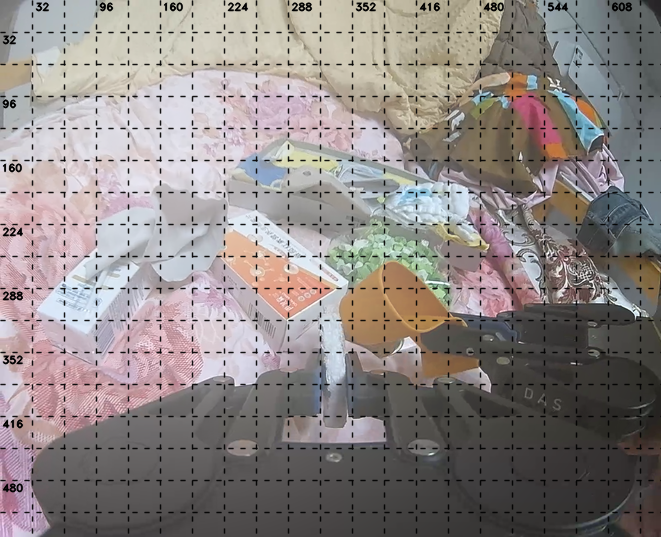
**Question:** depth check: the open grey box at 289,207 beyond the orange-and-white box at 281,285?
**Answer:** yes

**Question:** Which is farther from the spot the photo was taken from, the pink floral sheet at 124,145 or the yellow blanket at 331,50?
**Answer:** The yellow blanket is more distant.

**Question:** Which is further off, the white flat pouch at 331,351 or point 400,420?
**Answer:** I'd go with the white flat pouch at 331,351.

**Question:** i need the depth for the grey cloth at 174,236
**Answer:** Its depth is about 219 mm.

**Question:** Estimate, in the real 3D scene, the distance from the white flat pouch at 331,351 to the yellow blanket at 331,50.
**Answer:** About 801 mm, straight-line.

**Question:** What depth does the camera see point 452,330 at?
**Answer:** Estimated at 175 mm.

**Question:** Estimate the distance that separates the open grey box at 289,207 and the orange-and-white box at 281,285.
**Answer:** About 175 mm, straight-line.

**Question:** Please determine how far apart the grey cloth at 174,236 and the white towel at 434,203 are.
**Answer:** That's roughly 320 mm.

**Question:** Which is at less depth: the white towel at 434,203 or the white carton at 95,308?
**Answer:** Pretty sure it's the white carton.

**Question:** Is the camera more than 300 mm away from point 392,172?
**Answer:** yes

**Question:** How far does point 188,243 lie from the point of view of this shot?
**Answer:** Estimated at 235 mm.

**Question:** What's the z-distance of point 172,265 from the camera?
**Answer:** Point 172,265 sits about 222 mm away.

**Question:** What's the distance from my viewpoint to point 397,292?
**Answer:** Maybe 196 mm.

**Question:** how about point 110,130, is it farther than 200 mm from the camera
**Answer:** yes

